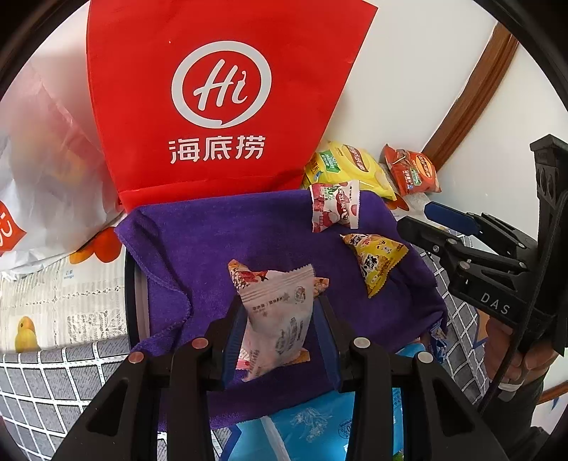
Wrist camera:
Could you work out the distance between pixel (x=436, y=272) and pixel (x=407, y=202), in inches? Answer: I get 6.8 in.
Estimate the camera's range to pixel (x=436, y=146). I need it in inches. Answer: The depth is 17.4 in.
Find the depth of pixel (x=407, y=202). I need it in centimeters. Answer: I'd estimate 39.7 cm.
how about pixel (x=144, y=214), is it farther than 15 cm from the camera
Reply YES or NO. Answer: YES.
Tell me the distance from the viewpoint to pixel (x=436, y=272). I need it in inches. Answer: Looks like 11.4 in.
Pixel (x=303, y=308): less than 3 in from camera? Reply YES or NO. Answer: NO.
